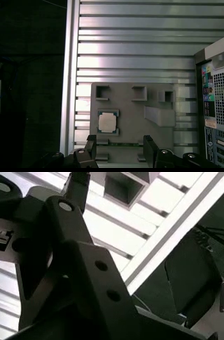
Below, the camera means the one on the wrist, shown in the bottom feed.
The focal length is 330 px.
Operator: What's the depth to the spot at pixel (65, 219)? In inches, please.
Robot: 4.1 in
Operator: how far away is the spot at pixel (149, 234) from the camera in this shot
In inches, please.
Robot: 16.7 in
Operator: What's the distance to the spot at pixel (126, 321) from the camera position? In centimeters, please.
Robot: 7.5 cm
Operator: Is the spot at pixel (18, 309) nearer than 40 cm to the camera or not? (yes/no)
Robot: no
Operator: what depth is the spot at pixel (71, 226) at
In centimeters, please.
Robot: 10.2 cm
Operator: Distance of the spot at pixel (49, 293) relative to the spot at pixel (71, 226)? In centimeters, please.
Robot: 2.1 cm
